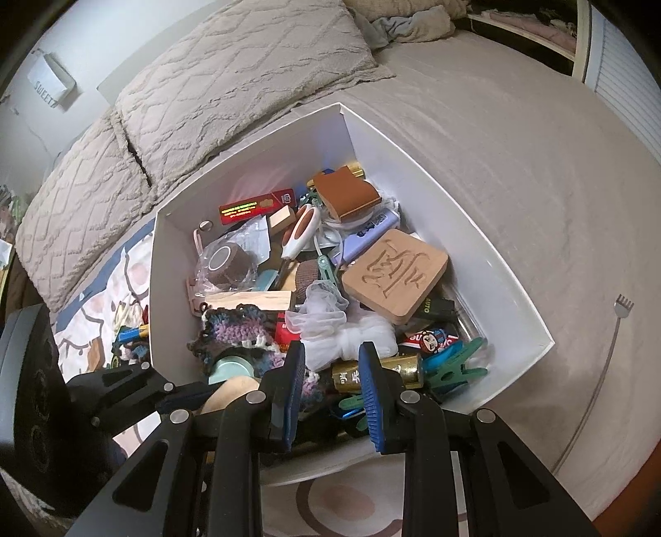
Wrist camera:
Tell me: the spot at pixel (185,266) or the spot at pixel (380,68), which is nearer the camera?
I'd say the spot at pixel (185,266).
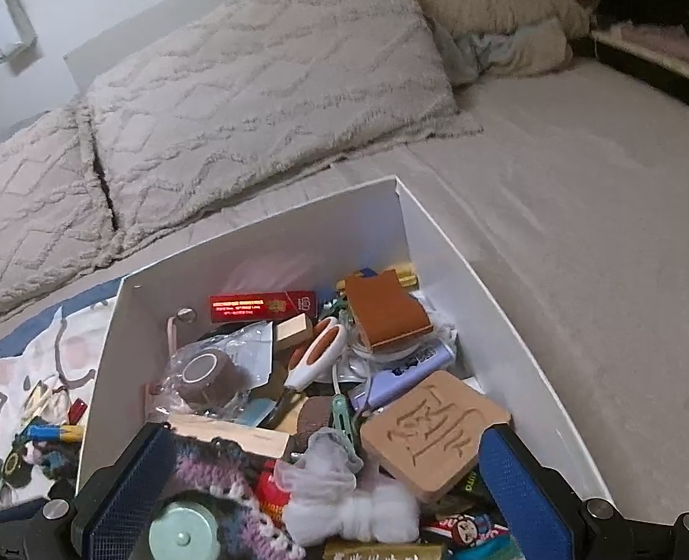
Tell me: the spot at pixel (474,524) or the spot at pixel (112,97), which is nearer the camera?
I'd say the spot at pixel (474,524).
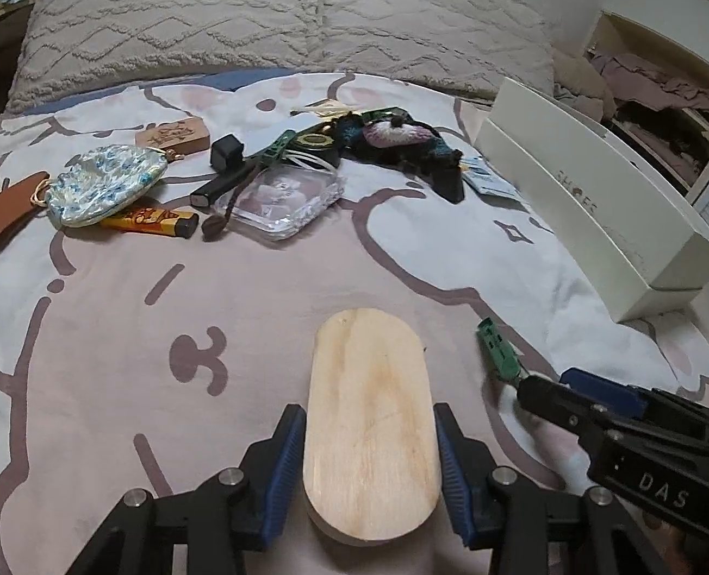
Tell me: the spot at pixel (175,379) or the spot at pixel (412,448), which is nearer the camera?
I'd say the spot at pixel (412,448).
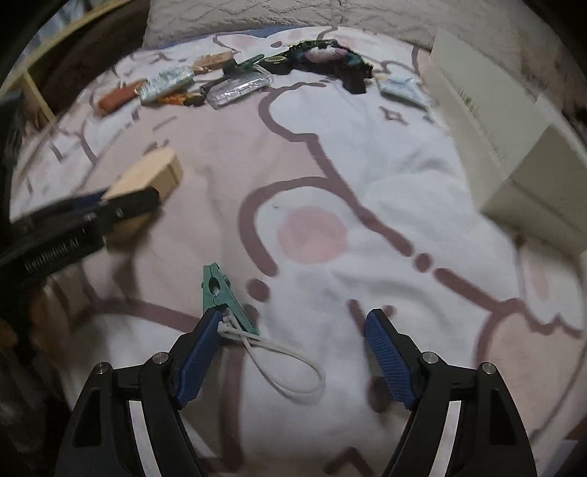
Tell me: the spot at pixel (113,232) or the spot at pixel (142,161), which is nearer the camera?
I'd say the spot at pixel (113,232).
